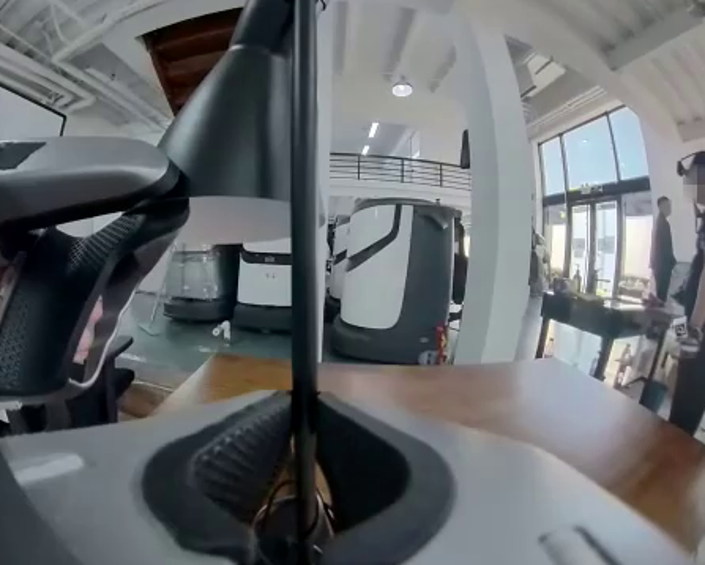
What's the range from the camera to the spot at pixel (396, 262) in centimeters? No need to be exact. Format: JSON
Answer:
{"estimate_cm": 144}
depth check: the spot at pixel (513, 220) beyond the spot at pixel (234, 253)? Format: JSON
Answer:
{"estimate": false}
Can you tell if the spot at pixel (388, 84) is closer to the camera than the spot at pixel (125, 275)? Format: JSON
Answer:
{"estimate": false}
What is the depth value of the spot at pixel (377, 338) in centimeters? No need to be exact. Format: JSON
Answer:
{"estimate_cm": 147}
Guess how far the spot at pixel (499, 333) is from the lens. Measure in centimeters. No need to be exact. Format: JSON
Answer:
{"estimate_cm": 106}
Give me the direct distance from the spot at pixel (377, 338) to the spot at pixel (125, 275). Measure in centimeters. No need to be exact. Format: JSON
Answer:
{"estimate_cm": 145}
